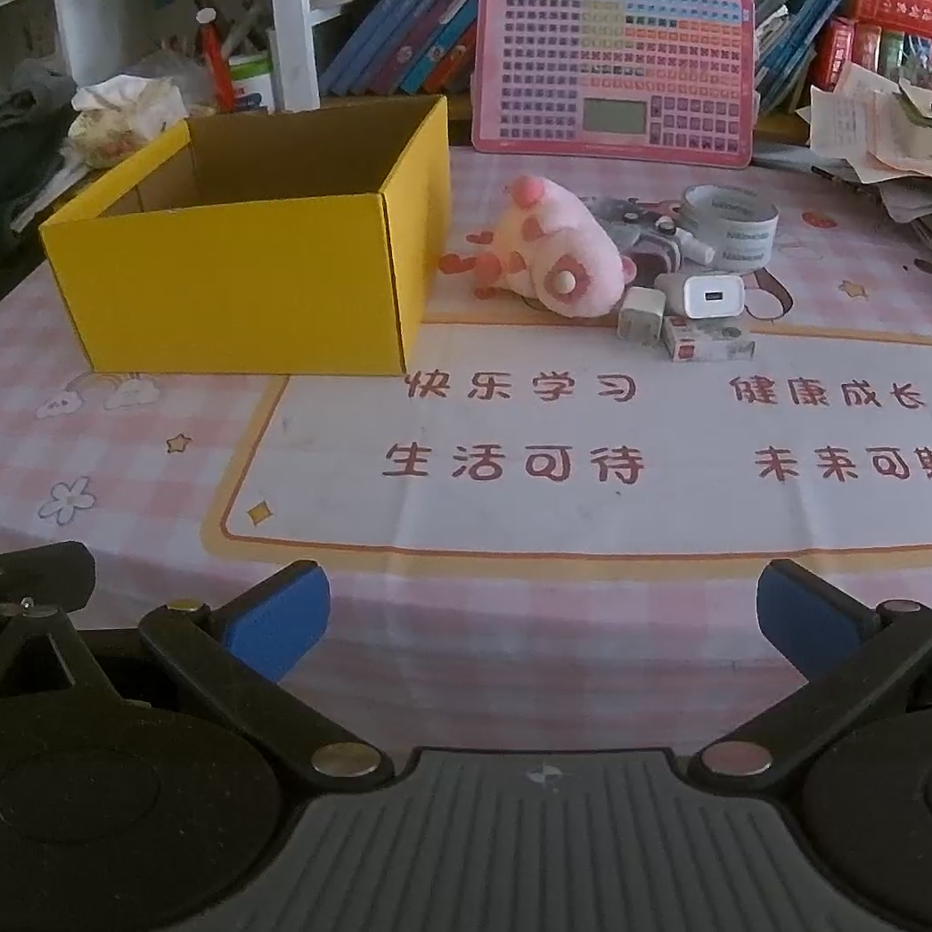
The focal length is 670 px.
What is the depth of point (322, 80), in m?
0.762
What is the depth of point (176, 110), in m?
0.615
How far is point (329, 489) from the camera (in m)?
0.329
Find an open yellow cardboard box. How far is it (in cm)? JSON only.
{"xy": [250, 279], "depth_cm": 35.0}
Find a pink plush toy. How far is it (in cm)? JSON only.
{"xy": [552, 248], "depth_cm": 41.3}
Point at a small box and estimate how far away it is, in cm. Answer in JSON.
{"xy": [709, 344], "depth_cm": 41.0}
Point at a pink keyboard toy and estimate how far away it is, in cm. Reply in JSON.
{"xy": [615, 74], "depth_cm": 67.3}
